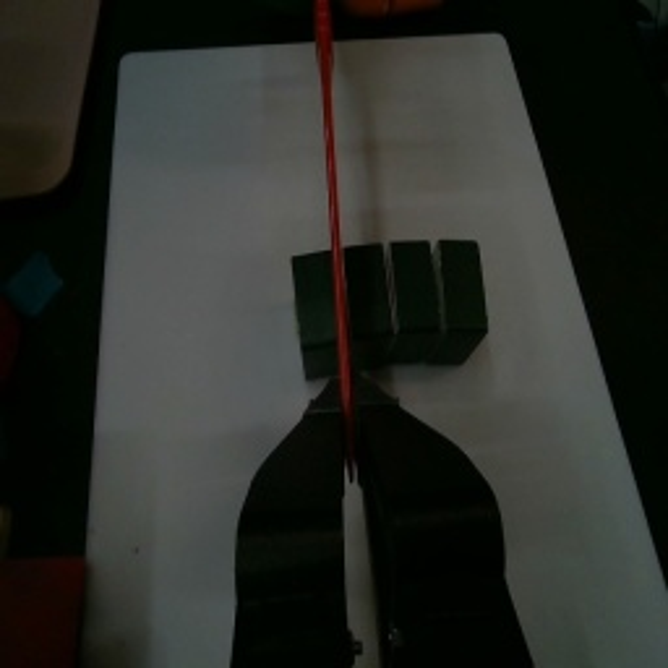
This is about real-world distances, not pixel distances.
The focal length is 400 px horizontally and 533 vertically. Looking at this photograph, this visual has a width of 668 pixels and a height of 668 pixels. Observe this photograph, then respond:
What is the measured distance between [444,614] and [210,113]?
0.240 metres

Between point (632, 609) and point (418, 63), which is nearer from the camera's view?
point (632, 609)

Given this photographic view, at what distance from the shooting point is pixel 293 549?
0.071 meters

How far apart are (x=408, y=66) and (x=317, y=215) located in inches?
4.08

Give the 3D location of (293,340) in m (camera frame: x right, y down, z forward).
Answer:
(-0.021, 0.002, 0.202)

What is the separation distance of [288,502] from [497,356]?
153 mm

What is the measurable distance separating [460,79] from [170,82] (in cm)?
18.2

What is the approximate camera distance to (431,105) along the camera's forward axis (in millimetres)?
248

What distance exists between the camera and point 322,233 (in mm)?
221

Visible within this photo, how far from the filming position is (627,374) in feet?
0.659

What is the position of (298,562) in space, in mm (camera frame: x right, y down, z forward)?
(-7, 30, 71)

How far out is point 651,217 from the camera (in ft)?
0.751

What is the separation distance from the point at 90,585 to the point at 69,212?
15.0cm

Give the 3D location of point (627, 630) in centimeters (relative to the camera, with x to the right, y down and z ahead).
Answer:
(12.1, 9.2, 16.6)

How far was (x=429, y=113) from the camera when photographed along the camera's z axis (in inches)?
9.68

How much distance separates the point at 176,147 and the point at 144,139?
20 mm

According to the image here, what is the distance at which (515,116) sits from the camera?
247 mm

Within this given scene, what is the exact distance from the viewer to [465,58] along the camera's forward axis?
26.0cm

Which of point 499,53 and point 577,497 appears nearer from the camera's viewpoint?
point 577,497

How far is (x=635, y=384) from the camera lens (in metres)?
0.199
